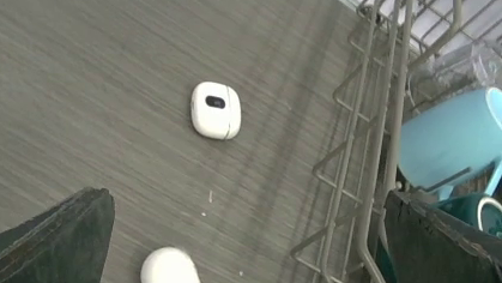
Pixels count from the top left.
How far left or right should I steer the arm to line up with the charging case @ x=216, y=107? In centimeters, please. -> 3.2 cm to the left
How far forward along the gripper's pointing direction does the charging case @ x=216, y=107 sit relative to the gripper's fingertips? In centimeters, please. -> approximately 20.4 cm
